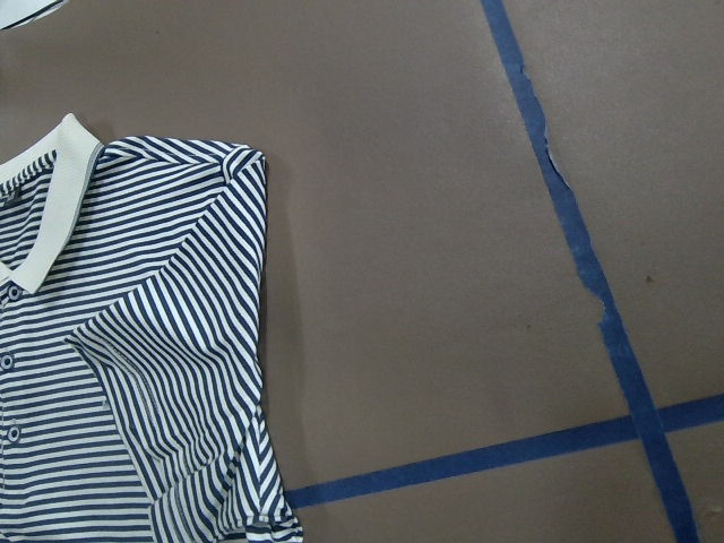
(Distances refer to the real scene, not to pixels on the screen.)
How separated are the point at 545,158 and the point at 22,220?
0.38 metres

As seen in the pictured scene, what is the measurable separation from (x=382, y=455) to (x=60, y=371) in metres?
0.23

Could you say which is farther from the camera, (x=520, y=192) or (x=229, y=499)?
(x=229, y=499)

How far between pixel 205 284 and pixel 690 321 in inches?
9.85

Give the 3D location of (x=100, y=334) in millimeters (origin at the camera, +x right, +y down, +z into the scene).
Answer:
(-162, 40, 322)

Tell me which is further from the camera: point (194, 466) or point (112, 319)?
point (112, 319)

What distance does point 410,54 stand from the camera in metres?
0.29

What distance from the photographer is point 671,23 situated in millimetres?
242

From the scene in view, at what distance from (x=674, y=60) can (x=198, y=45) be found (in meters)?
0.29

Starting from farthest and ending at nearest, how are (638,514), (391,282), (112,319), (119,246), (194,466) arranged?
1. (119,246)
2. (112,319)
3. (194,466)
4. (391,282)
5. (638,514)

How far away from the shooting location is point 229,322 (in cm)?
29.2

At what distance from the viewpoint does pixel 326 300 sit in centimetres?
28.8

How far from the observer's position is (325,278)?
0.29 metres

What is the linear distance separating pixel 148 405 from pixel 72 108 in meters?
0.24

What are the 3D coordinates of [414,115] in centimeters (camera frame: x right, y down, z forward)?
(2.8, -8.4, 28.5)

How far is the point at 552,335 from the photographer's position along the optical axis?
239 mm

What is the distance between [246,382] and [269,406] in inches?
0.82

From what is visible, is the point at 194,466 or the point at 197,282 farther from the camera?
the point at 197,282

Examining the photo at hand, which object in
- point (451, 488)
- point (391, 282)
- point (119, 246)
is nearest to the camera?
point (451, 488)

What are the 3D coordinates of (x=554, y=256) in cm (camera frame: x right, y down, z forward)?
(9.0, -0.6, 24.5)

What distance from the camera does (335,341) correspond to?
0.924 feet

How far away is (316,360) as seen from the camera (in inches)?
11.21

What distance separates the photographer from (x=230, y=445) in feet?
0.91
